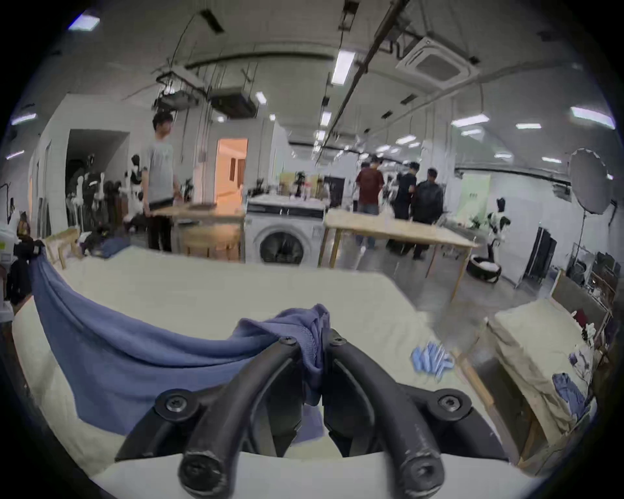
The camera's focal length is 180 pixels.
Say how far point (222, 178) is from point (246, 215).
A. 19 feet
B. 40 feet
A
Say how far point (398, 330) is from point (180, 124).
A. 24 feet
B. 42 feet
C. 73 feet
A
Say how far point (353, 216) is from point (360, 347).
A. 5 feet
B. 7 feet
A
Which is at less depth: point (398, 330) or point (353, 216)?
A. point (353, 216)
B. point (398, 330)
B
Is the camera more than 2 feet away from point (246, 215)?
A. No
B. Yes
B
